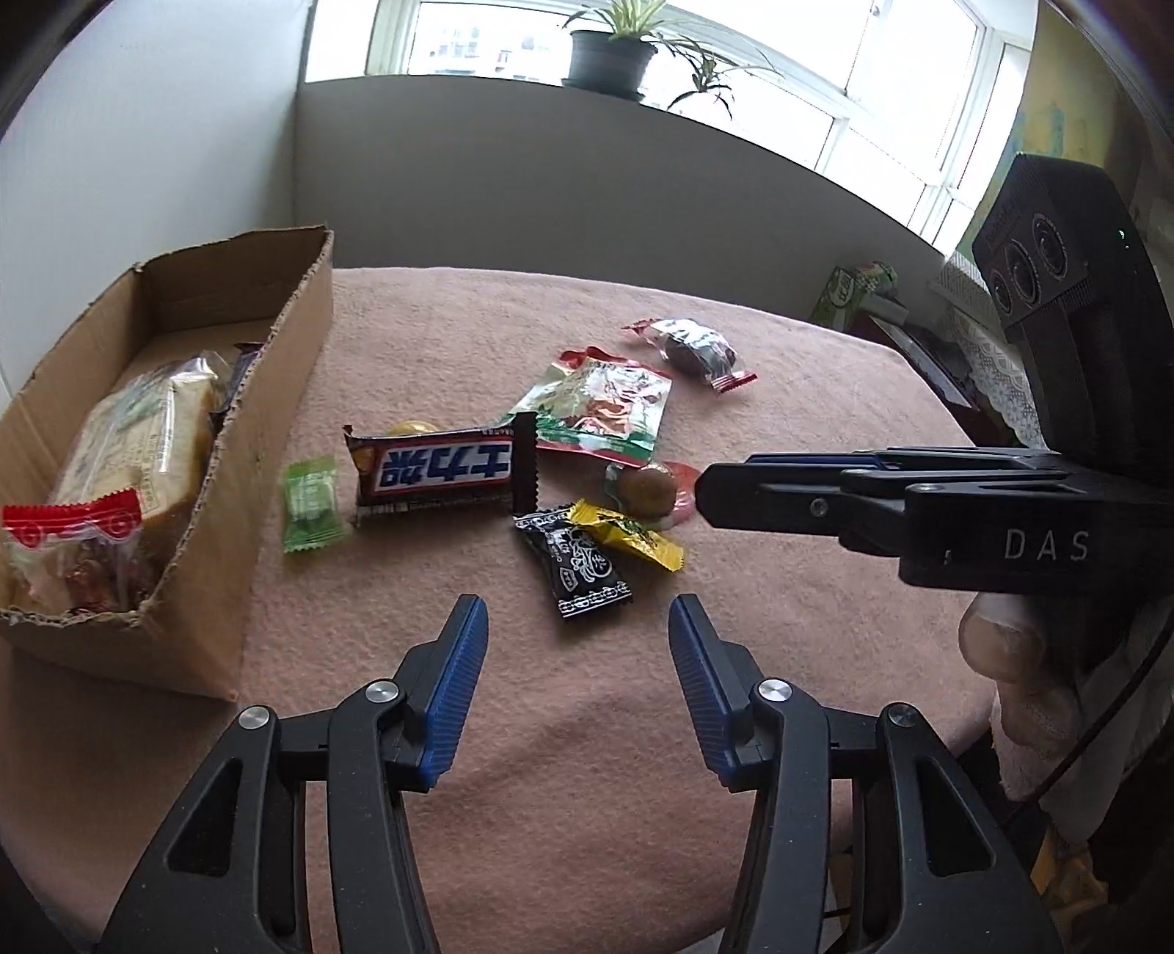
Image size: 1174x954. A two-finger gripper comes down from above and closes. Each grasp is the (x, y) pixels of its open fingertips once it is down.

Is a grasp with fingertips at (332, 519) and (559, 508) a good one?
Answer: No

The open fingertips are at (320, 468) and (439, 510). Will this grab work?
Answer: No

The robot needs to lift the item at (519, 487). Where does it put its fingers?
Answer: [[335, 488], [549, 474]]

